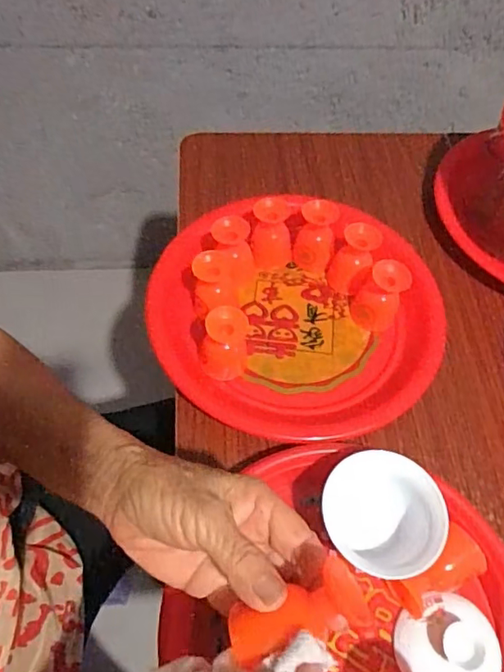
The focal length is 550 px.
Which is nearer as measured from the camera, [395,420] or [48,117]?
[395,420]

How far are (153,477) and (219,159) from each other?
46.2 centimetres

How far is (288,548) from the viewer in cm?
29.3

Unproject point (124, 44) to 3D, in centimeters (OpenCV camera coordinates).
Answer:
(-18.7, -42.9, 80.6)

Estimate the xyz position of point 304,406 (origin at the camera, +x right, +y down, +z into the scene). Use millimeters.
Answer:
(44, 59, 460)

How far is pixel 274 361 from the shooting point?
1.580 ft

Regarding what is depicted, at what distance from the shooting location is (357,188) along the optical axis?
647 mm

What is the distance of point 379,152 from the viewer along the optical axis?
0.66 meters

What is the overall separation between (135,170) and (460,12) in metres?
0.58

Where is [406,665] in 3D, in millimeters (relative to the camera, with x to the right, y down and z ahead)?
(101, 215, 357)

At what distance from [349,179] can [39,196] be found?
0.65 meters

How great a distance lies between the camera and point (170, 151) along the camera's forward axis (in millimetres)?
961

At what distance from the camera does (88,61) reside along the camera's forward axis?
82.0cm

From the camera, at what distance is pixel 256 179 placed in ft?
2.16

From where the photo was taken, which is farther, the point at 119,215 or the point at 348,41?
the point at 119,215

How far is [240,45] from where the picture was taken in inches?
32.31

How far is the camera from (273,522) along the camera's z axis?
0.29 m

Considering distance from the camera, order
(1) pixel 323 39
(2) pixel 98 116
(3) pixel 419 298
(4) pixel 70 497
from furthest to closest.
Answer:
(2) pixel 98 116
(1) pixel 323 39
(3) pixel 419 298
(4) pixel 70 497

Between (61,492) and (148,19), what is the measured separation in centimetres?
70.0

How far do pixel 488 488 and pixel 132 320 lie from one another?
95.3 centimetres

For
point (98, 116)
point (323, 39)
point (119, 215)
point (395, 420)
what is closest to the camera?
point (395, 420)

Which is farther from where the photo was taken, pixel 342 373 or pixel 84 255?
pixel 84 255

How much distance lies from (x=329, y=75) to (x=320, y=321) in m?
0.55
